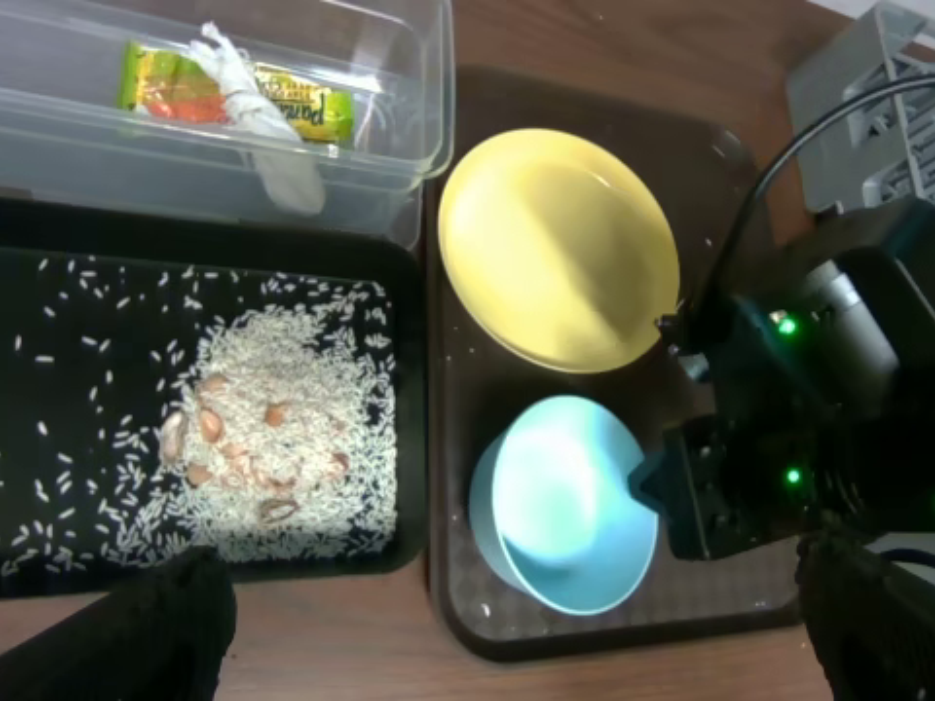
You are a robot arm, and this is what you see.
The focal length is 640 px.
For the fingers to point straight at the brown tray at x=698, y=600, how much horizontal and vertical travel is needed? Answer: Move the gripper 12.5 cm right and 26.4 cm down.
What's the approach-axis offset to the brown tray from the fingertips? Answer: Around 23.5 cm forward.
